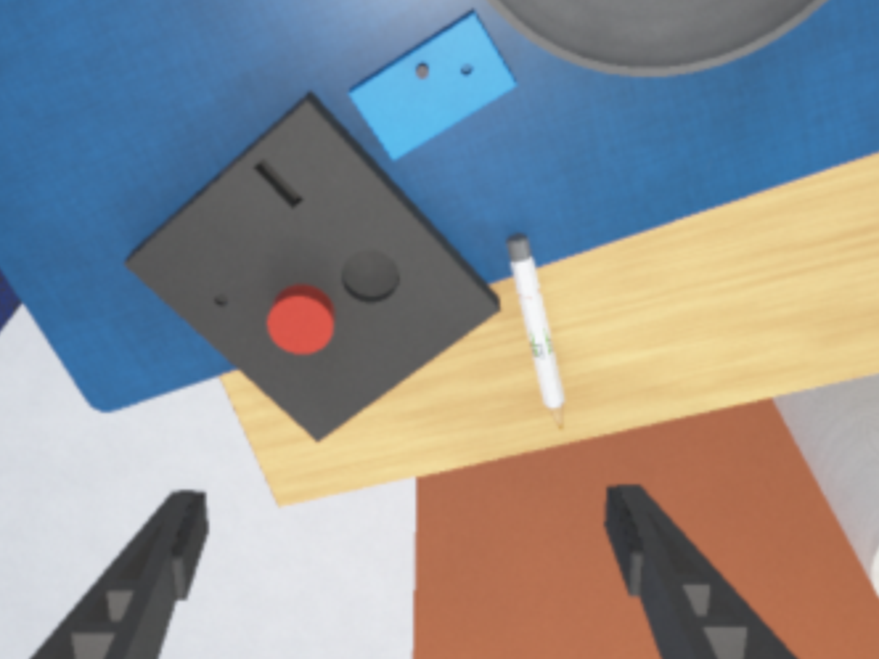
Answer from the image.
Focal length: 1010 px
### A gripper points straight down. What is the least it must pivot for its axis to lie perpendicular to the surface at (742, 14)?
29 deg.

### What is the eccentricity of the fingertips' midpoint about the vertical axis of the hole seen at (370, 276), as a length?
4.3 inches.

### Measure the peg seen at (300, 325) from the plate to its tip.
0.5 inches.

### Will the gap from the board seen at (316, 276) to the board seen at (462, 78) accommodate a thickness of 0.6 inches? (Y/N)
N.

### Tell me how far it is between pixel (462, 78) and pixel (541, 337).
5.4 inches.

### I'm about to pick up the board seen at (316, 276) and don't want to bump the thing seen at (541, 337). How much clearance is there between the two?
0.4 inches.

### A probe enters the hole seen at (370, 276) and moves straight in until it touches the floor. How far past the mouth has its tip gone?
0.3 inches.

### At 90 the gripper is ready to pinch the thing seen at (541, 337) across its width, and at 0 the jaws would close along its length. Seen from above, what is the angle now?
76 deg.

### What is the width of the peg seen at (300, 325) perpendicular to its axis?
1.2 inches.

